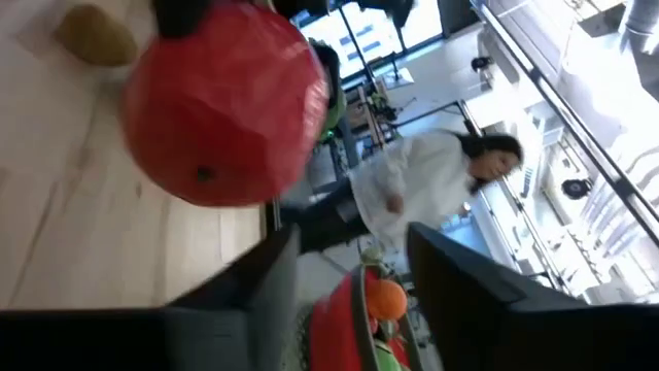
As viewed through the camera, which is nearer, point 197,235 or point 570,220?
point 197,235

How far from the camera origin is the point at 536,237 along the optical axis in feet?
14.771

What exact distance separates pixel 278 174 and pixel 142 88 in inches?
2.09

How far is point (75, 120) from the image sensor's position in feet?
1.121

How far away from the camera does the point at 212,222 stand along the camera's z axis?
1.613 feet

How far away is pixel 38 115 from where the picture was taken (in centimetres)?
30.7

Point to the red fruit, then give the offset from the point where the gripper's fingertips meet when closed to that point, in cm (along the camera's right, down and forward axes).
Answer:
[223,103], offset (-4.4, -4.4, -0.2)

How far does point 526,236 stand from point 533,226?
6.71 inches

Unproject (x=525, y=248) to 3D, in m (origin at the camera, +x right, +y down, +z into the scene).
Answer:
(2.723, 0.886, 4.562)

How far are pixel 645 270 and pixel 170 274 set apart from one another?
14.339 ft

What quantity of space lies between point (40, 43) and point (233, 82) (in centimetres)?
36.0

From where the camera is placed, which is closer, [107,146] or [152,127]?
[152,127]

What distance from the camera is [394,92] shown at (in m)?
4.888

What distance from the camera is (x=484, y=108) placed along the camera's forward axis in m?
4.788

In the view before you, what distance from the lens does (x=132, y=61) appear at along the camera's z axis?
40.0 centimetres

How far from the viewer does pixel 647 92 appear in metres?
2.339

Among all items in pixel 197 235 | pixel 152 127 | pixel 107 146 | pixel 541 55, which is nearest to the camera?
pixel 152 127

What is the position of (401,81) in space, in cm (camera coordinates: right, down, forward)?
(107.2, -147.8, 484.8)
